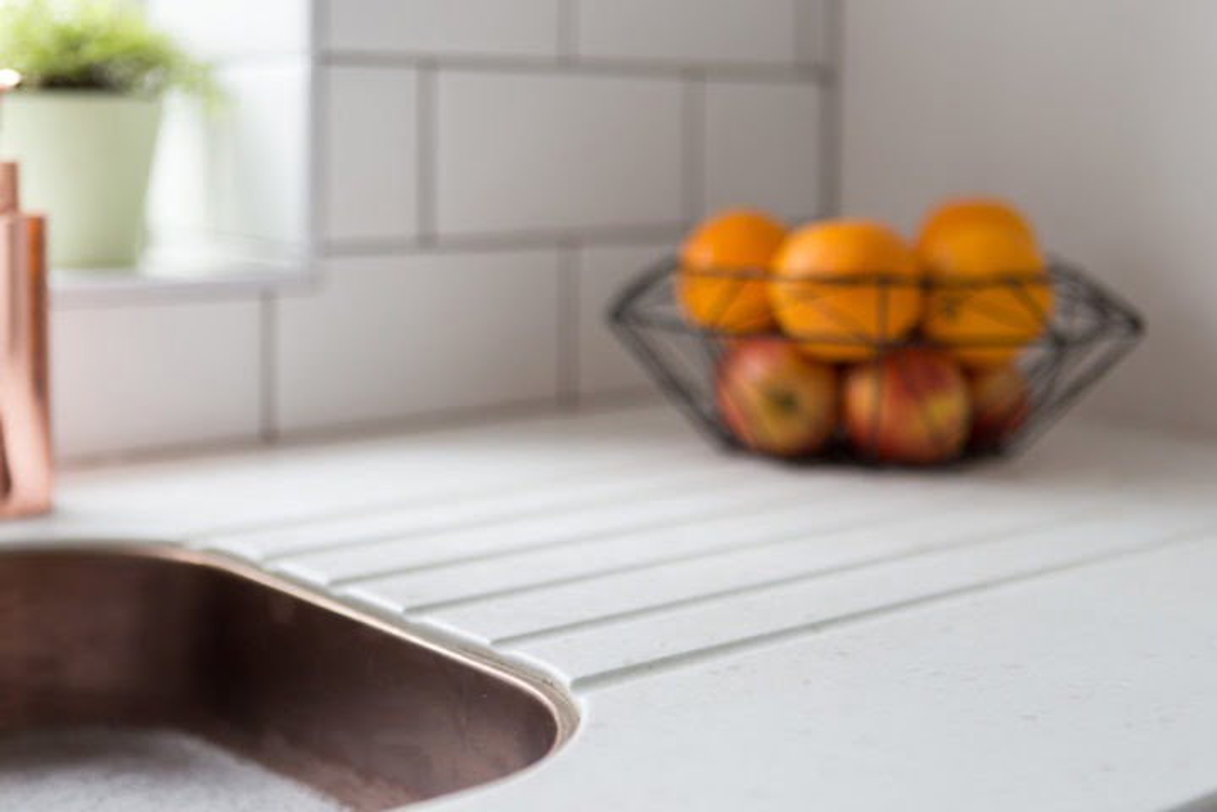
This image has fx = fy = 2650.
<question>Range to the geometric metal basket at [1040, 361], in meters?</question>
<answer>Approx. 1.424 m.</answer>
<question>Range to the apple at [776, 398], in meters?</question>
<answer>Approx. 1.337 m.</answer>
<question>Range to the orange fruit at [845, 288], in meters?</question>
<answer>Approx. 1.308 m.</answer>
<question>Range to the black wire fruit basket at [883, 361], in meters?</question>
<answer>Approx. 1.319 m.</answer>
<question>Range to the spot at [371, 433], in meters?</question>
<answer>Approx. 1.454 m.</answer>
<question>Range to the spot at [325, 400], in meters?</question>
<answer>Approx. 1.440 m.</answer>
